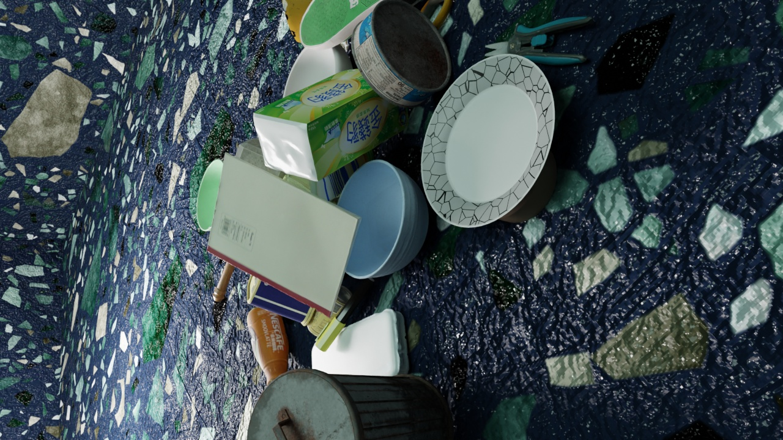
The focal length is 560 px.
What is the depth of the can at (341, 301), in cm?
82.9
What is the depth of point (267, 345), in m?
0.90
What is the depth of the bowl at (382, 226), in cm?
72.2
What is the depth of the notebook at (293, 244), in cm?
73.7
